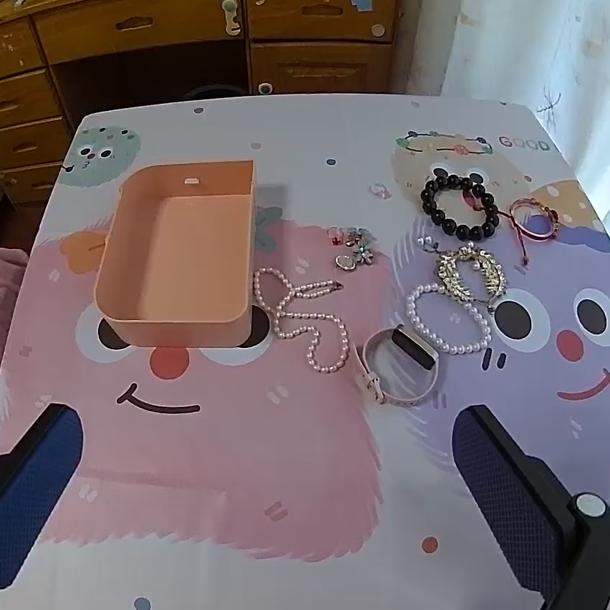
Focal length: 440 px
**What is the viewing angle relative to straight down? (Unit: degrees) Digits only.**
30

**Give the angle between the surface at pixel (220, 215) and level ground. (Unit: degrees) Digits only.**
2

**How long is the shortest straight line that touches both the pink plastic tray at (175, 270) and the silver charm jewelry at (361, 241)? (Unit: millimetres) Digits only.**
74

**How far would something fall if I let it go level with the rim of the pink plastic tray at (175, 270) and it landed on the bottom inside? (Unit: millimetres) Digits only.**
42

